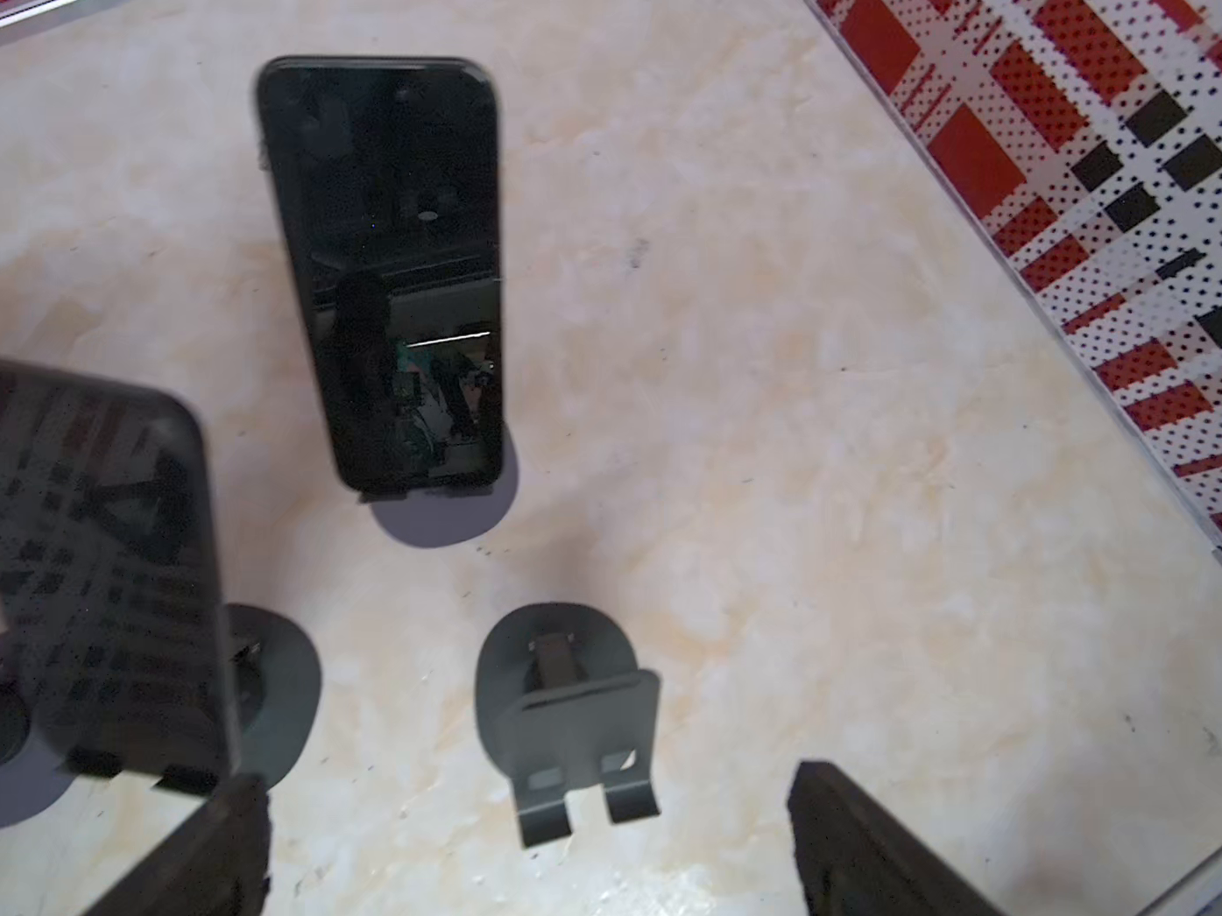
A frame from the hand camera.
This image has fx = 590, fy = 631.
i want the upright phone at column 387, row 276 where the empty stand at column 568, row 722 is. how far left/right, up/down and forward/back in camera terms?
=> 6.3 centimeters to the right, 14.6 centimeters down and 0.8 centimeters forward
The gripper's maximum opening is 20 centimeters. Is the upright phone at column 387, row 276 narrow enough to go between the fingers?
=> yes
